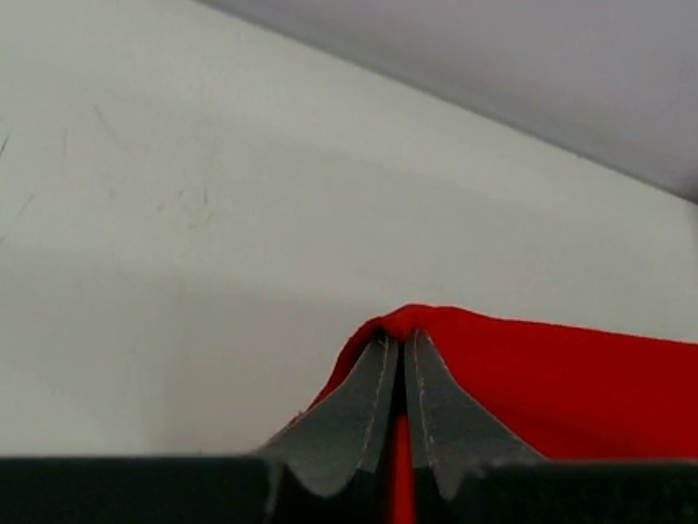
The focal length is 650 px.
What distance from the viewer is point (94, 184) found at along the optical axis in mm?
496

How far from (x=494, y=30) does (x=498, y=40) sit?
0.046ft

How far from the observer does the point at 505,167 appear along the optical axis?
2.301 ft

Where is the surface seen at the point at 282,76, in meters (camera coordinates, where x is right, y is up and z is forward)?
(-0.063, 0.179, 0.630)

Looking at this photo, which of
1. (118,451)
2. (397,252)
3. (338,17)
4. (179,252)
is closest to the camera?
(118,451)

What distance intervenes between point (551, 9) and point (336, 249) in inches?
13.95

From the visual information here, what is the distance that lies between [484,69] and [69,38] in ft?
1.395

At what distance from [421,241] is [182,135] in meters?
0.229

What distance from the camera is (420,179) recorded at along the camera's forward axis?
63.7cm

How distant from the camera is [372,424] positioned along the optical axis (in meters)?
0.089

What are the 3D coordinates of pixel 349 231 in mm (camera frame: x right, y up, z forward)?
(2, 27, 571)

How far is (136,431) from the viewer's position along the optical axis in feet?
1.389

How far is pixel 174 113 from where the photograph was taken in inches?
21.90

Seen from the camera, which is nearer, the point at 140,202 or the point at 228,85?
the point at 140,202

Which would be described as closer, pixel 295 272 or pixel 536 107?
pixel 295 272

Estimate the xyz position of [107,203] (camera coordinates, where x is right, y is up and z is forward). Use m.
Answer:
(-0.178, 0.043, 0.493)

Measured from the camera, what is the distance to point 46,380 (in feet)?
1.369

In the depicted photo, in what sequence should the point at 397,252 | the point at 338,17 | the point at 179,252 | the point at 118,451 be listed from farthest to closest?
the point at 338,17
the point at 397,252
the point at 179,252
the point at 118,451

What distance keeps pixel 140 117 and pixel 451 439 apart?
514 mm

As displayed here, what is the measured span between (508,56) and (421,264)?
11.35 inches

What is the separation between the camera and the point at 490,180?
0.681 m

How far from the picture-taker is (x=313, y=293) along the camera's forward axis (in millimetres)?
525

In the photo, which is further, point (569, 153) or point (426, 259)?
point (569, 153)
